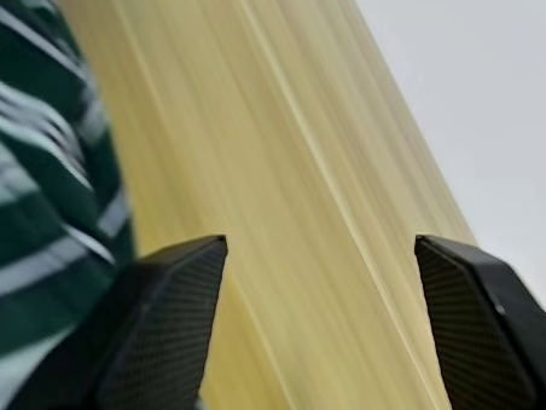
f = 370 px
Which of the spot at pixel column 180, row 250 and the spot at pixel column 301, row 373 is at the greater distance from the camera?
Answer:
the spot at pixel column 301, row 373
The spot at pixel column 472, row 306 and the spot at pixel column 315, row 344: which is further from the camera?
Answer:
the spot at pixel column 315, row 344
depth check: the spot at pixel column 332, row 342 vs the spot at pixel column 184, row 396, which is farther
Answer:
the spot at pixel column 332, row 342
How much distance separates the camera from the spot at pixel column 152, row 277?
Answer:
~67 millimeters
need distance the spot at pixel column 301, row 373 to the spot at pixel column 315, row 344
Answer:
~17 millimeters
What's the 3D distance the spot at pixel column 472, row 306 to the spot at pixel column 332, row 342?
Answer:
~151 millimeters
